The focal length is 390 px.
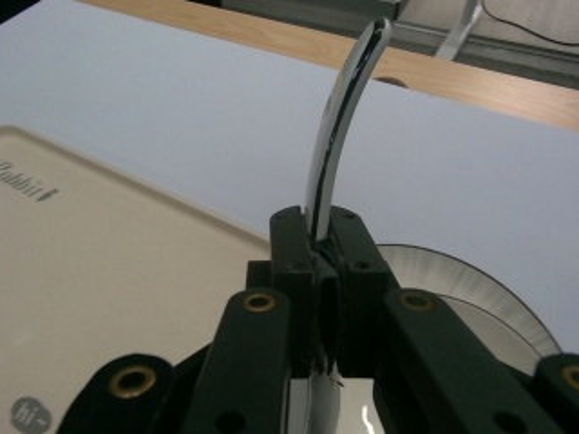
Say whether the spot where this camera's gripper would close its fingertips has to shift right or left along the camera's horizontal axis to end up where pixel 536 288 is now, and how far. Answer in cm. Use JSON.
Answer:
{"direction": "right", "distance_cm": 17.2}

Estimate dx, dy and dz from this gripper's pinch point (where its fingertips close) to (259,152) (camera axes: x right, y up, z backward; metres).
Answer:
(-0.034, 0.068, -0.265)

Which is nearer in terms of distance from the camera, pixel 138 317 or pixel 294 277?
pixel 294 277

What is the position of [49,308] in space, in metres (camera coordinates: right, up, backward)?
(-0.181, -0.069, -0.289)

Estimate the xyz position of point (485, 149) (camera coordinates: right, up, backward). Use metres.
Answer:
(0.181, 0.063, -0.367)

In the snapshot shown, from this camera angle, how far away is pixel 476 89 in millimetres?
441

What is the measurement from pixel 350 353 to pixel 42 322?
0.29 metres

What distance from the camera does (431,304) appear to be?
0.236 feet

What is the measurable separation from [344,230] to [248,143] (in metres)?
0.30

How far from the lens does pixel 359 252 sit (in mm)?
85

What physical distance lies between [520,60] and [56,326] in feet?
5.72

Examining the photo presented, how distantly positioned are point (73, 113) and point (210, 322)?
0.30m

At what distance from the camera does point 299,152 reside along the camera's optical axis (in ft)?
1.23

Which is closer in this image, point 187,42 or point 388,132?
point 388,132

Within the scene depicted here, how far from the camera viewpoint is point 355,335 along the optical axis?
0.08m

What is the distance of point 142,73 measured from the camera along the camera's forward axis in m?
0.46

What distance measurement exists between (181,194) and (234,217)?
0.188 feet

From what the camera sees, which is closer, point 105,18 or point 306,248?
point 306,248

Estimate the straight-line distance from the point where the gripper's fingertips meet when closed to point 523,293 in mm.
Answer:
241

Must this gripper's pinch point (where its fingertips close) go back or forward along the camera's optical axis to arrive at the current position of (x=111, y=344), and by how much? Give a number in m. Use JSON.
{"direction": "forward", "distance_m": 0.159}

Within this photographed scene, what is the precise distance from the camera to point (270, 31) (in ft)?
1.73

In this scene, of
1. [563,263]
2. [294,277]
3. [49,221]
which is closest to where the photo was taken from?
[294,277]

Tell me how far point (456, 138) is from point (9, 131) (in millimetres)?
453

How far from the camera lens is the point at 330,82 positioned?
1.421 feet

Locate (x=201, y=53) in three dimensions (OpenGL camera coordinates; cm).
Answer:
(-10.8, 20.2, -47.9)

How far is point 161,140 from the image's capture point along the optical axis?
39.3 cm

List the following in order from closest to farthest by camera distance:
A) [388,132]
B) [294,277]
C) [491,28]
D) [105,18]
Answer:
1. [294,277]
2. [388,132]
3. [105,18]
4. [491,28]
